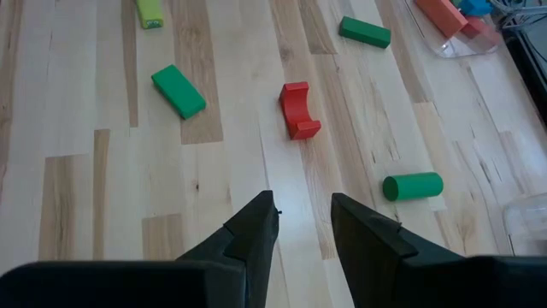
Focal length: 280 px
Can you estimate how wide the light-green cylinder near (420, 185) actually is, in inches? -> 1.1 in.
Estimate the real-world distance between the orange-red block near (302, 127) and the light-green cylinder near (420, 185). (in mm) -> 150 mm.
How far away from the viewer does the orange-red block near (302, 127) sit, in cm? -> 30.7 cm.
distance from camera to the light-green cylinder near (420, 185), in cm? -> 31.5 cm.
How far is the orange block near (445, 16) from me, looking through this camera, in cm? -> 42.5 cm.
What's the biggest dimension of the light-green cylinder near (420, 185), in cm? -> 6.8 cm.
